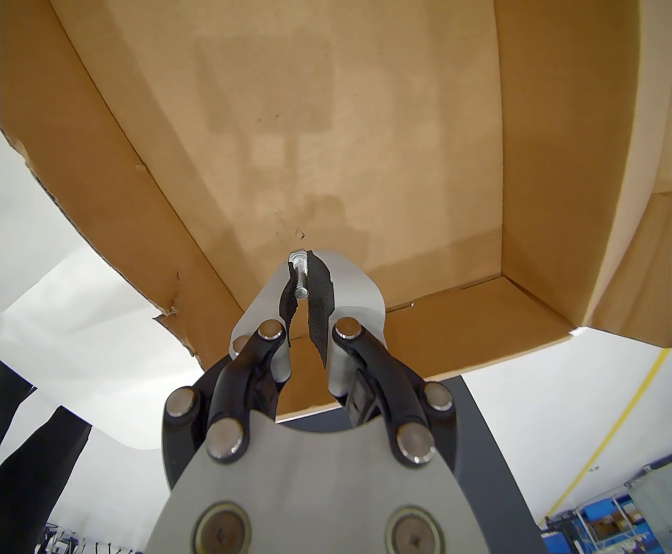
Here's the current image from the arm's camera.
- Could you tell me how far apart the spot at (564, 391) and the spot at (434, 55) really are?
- They're about 234.0 cm apart.
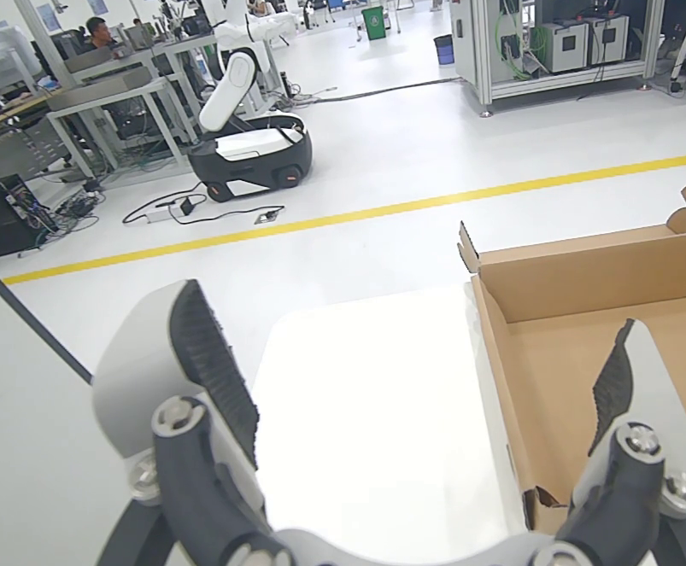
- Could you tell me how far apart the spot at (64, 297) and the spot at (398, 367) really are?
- They're about 235.0 cm apart.
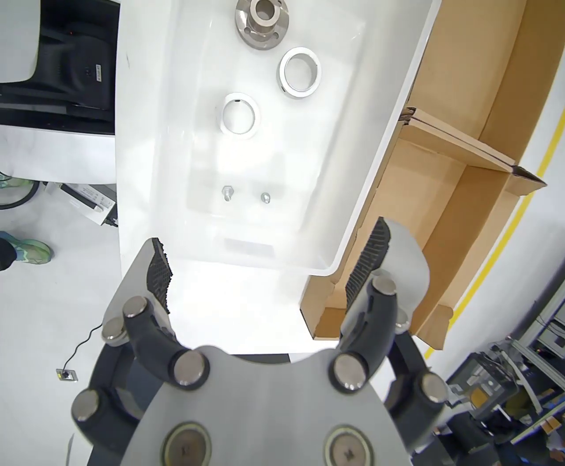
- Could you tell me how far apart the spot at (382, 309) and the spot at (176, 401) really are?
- They're about 6.8 cm apart.
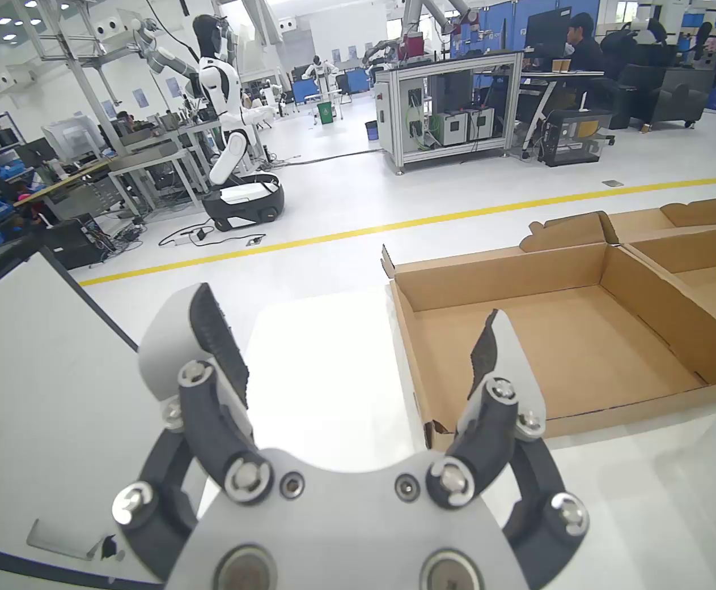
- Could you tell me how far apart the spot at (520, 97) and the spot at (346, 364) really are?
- They're about 347.8 cm apart.
